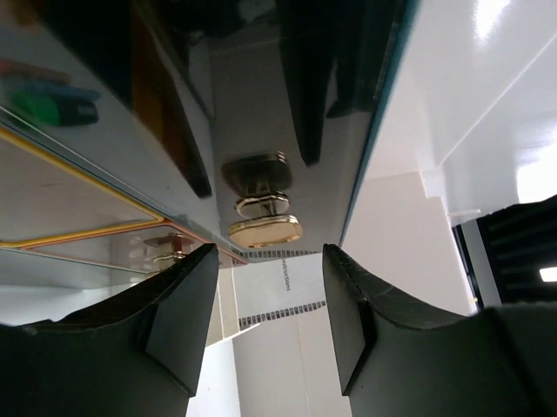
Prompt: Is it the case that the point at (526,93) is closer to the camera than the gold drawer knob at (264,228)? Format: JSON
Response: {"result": false}

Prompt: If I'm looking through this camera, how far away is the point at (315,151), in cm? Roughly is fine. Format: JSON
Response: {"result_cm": 10}

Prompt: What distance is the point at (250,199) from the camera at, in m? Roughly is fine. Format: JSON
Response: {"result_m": 0.13}

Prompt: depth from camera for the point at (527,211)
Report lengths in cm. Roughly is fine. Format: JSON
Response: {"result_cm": 297}

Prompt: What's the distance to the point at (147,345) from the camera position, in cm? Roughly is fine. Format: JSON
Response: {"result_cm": 7}

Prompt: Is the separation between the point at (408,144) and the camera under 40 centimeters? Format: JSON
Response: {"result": false}

